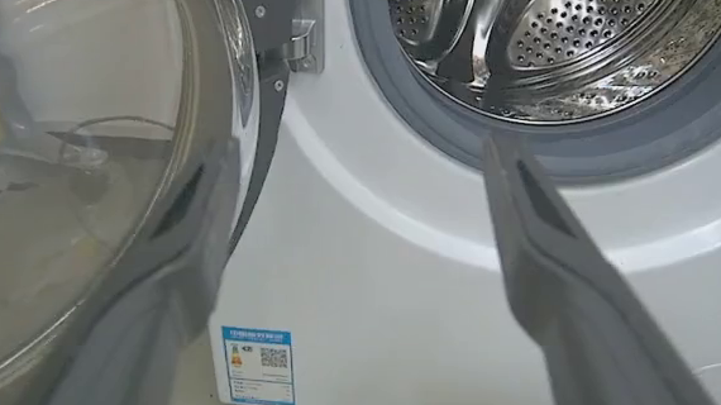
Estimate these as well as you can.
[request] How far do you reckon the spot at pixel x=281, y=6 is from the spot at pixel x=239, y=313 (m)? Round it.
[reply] 0.32 metres
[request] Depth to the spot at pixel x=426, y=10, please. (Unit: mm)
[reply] 808 millimetres
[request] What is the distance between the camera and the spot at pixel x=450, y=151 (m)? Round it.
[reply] 0.50 metres
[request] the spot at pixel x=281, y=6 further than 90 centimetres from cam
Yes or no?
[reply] No
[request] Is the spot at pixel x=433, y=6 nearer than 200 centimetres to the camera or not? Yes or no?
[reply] Yes
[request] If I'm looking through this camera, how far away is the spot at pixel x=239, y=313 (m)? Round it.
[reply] 0.60 metres
